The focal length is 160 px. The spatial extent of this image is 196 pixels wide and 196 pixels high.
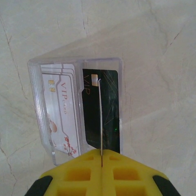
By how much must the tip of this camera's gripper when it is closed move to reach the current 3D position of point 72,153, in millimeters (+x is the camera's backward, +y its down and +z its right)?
(-71, 21, -28)

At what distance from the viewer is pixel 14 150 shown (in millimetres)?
195

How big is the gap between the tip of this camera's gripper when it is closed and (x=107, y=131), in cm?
5.0

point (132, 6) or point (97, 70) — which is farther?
point (132, 6)

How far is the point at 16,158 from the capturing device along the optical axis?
19.8 cm

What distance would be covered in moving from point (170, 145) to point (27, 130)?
203mm

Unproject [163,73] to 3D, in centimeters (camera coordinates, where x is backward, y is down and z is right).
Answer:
(-20.6, -3.1, 8.4)

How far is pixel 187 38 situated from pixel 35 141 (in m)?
0.230

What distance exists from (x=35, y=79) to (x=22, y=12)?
0.067 meters

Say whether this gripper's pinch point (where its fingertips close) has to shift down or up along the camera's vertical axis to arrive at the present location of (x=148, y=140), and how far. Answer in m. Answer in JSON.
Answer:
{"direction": "down", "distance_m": 0.026}

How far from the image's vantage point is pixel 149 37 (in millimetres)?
190

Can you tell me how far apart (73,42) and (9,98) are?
0.094m

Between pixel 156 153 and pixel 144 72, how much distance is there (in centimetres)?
12.6

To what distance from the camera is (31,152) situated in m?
0.199

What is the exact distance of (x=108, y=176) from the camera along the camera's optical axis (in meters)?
0.062

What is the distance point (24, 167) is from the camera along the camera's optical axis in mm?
203

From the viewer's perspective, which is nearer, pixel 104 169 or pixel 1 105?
pixel 104 169

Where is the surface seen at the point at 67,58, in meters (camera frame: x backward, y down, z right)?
(-0.178, -0.044, -0.034)

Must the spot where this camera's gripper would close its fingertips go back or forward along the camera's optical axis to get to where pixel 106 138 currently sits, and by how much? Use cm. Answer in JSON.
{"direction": "forward", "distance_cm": 5.1}

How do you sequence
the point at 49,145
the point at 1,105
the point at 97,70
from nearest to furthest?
the point at 97,70, the point at 1,105, the point at 49,145

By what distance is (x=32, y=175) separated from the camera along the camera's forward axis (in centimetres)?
20.9

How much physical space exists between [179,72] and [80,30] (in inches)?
5.44

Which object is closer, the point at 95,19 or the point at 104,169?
the point at 104,169

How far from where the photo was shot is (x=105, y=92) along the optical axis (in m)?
0.133

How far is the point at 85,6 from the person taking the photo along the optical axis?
0.168 metres

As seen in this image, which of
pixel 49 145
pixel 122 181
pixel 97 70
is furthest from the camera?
pixel 49 145

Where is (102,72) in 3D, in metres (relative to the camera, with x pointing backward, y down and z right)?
(-0.129, -0.021, 0.004)
